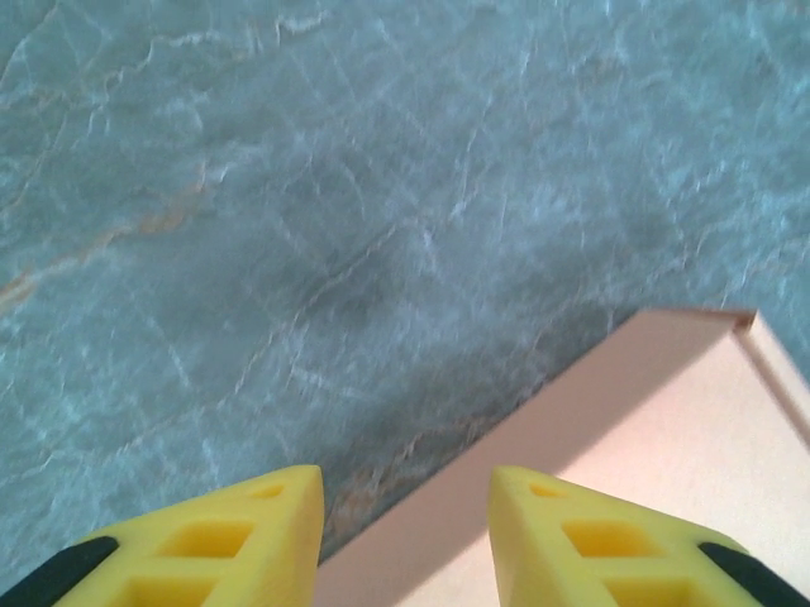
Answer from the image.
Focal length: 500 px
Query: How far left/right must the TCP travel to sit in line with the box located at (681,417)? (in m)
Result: right by 0.064
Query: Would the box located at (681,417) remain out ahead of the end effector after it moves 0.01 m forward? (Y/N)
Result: Y
